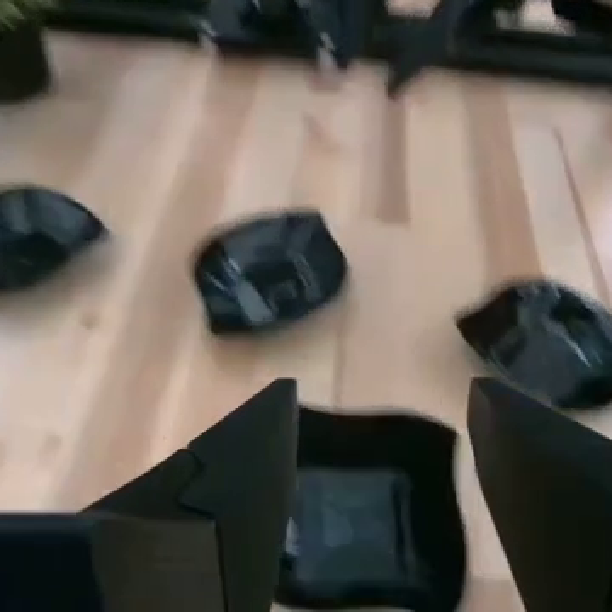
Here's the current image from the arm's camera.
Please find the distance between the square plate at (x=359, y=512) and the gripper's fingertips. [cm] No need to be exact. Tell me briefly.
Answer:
The square plate at (x=359, y=512) sits 18cm from the gripper's fingertips.
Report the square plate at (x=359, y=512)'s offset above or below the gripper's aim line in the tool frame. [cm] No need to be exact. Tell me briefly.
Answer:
Move the gripper 13cm down.
